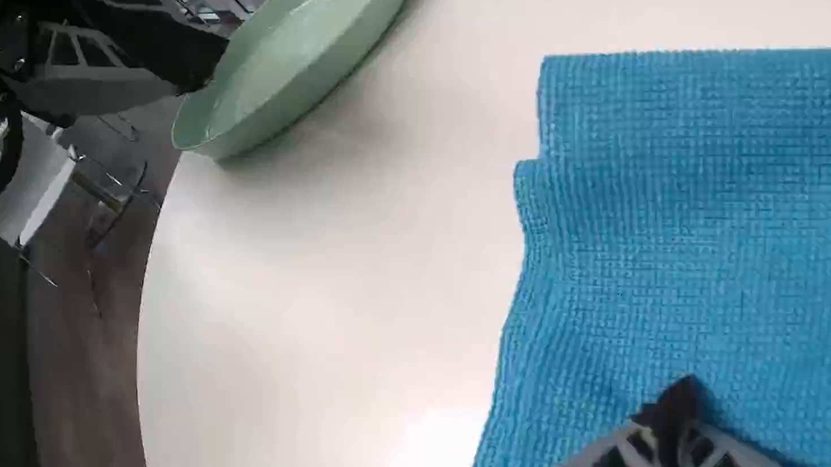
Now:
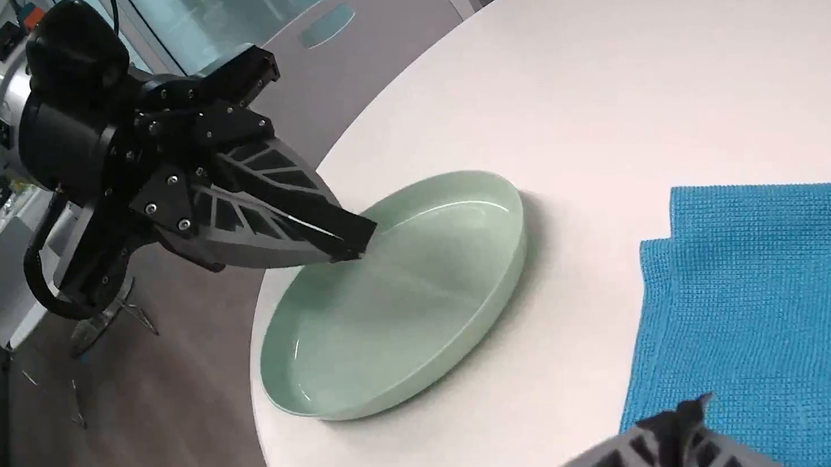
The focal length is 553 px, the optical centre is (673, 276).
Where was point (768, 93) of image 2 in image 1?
out of view
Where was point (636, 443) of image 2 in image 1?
on the gripper
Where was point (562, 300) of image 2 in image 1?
[489, 198]
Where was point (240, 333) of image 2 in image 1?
hidden
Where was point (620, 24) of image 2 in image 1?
out of view
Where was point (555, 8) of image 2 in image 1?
out of view
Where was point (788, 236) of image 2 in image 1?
out of view
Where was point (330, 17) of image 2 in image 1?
out of view
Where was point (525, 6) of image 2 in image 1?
out of view
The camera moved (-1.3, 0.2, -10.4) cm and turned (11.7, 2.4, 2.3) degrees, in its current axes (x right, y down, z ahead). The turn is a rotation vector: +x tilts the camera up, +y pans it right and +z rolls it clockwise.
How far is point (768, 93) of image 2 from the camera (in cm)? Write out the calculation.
Same point in image 1: out of view, so can't triangulate
Estimated depth: about 35.6 cm
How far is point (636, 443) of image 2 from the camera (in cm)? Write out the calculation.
Same point in image 1: it moves with the camera, so can't triangulate
Estimated depth: about 10.5 cm
